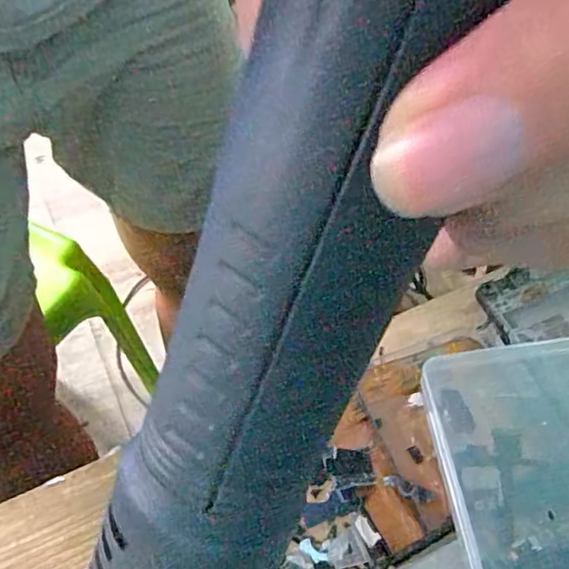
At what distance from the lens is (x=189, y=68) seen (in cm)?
54.7

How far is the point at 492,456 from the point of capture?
22.4cm

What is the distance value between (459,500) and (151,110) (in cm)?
45.2

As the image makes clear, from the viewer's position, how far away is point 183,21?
52.4 cm

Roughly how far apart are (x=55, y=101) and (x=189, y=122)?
0.112 meters

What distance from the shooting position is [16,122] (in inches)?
20.39

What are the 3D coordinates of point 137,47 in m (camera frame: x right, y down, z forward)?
(-0.108, -0.176, 0.525)

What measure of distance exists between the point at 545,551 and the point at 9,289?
497 mm

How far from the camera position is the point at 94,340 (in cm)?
127.8

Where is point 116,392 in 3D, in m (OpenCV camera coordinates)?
(-0.332, 0.230, 1.241)

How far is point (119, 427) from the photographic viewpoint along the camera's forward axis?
1.212 meters

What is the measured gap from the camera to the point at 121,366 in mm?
1267

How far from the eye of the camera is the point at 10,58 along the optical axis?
0.491m

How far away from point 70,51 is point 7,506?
35.7 centimetres

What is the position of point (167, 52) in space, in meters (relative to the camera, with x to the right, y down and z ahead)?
(-0.087, -0.177, 0.535)

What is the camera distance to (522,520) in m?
0.204
